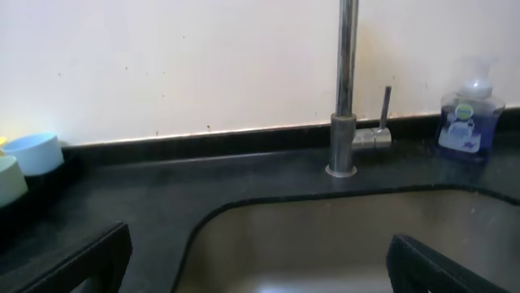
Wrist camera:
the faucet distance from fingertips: 14 inches
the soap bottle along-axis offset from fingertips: 12 inches
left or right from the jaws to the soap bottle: Right
